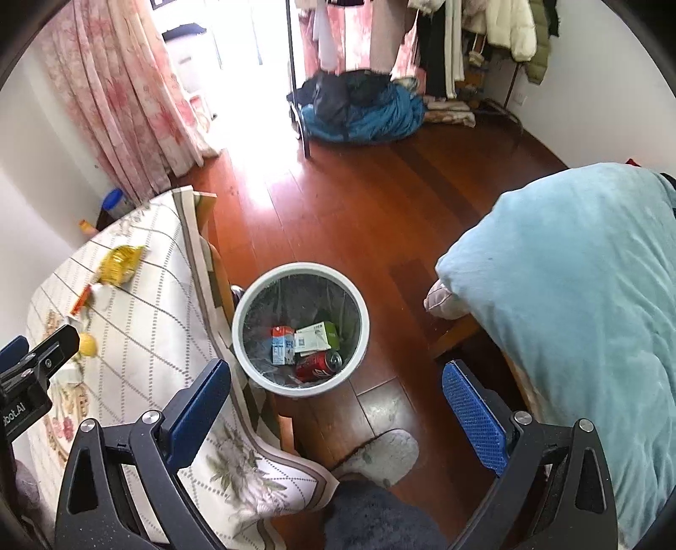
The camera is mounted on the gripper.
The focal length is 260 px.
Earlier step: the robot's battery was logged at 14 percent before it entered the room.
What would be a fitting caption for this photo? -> A robot's grippers reach into a lived-in bedroom with a waste bin on the wooden floor.
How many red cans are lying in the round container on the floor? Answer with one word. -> One
Depth-wise, the point at (x=333, y=266) or the point at (x=322, y=130): which comes first? -> The point at (x=333, y=266) sits closer.
If I'm looking through this camera, how far away is the white bin located at (x=358, y=305)? I need it in centimeters. -> It's about 46.0 cm away.
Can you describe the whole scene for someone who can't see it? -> A bedroom with a reddish-brown wooden floor is seen from above, with a patterned cloth-covered table on the left and light blue bedding on the right. A round white-rimmed bin holding some discarded packaging stands between them. Clothes hang on a rack at the back, near pink floral curtains and a bright window.
Estimate depth: the green-and-white box located at (x=316, y=335). I need it in centimeters. -> The camera is 60.1 cm from the green-and-white box located at (x=316, y=335).
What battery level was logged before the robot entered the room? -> The battery level was logged at 14 percent.
Quick check: how far is the point at (x=165, y=133) from the white bin located at (x=358, y=305)? I need it in centimeters. -> 121.5 cm
